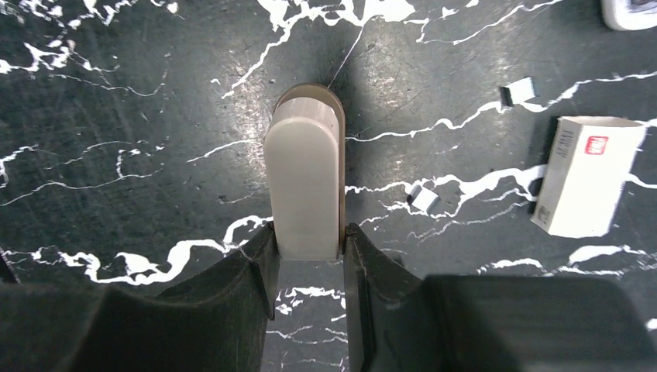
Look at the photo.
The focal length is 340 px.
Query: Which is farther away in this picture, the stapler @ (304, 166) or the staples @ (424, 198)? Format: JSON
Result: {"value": "staples"}
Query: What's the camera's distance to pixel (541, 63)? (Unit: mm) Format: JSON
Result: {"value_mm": 152}
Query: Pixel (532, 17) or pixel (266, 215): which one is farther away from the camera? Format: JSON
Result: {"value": "pixel (266, 215)"}
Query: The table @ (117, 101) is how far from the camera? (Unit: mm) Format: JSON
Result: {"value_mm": 165}
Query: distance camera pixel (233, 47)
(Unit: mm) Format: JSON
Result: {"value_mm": 154}
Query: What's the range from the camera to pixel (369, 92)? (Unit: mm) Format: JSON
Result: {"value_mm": 160}
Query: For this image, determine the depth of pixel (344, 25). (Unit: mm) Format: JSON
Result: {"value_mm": 150}
